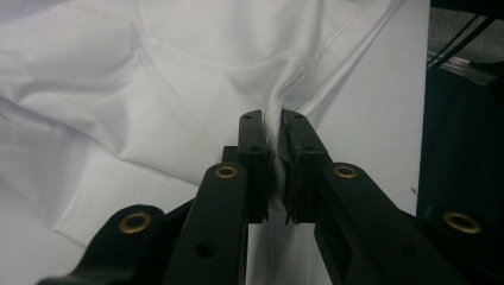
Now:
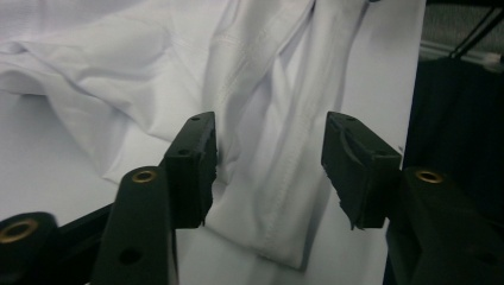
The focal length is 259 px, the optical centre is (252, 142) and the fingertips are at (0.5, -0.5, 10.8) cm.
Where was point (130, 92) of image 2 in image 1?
[91, 108]
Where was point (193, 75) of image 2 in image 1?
[169, 82]
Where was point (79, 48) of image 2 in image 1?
[17, 54]
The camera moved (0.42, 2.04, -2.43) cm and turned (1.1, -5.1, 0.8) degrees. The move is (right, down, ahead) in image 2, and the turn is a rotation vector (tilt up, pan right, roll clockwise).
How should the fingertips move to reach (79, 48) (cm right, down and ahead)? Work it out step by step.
In image 1: (17, 54)
Lens distortion: small
Without the rotation = (17, 54) rotated by (-1.1, 5.1, -0.8) degrees = (56, 68)
Disparity in x = 56 - 79 = -23 px
Pixels from centre = 56 - 252 = -196 px
Depth = (focal length × move right - pixels from centre × move ahead) / disparity = (259 × 0.42 - (-196) × (-2.43)) / (-23) = (108.78 - 476.28) / (-23) = -367.5 / (-23) = 16.0 cm
Right of the camera = (x - centre x) × depth / focal length = (79 - 252) × 16.0 / 259 = -10.7 cm
Down from the camera = (y - centre y) × depth / focal length = (48 - 142) × 16.0 / 259 = -5.8 cm
From the fingertips = (right, down, depth) - fingertips = (-10.7, -5.8, 16.0) - (0.5, -0.5, 10.8) = (-11.2, -5.3, 5.2) cm
Between the fingers? no
